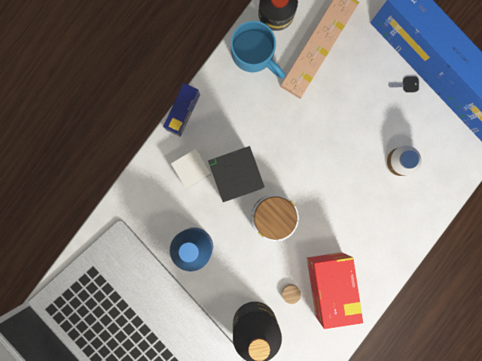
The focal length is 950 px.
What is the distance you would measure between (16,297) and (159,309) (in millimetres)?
866

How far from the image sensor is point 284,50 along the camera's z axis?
166.1 centimetres

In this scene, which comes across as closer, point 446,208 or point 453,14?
point 446,208

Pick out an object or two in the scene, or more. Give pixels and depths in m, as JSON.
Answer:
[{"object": "bottle", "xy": [191, 249], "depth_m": 1.455}, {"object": "mug", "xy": [254, 48], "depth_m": 1.657}]

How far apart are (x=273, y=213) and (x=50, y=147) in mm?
1010

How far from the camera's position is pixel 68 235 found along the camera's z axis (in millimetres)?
2394

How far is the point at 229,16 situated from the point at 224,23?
2.2 cm

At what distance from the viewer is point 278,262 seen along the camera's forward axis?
1.65 metres

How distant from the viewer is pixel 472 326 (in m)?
2.40

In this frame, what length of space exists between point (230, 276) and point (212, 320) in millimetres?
82

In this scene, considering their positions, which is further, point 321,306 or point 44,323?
point 44,323

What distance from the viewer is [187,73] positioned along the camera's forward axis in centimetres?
240.5

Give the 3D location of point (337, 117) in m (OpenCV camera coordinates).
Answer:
(0.167, -0.109, 1.659)

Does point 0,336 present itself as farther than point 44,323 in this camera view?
No

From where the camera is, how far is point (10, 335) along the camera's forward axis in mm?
1471

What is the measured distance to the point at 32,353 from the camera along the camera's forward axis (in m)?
1.49

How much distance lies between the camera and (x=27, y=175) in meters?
2.40

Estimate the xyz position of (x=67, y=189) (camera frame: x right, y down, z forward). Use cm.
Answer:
(-43.6, 2.4, 239.6)
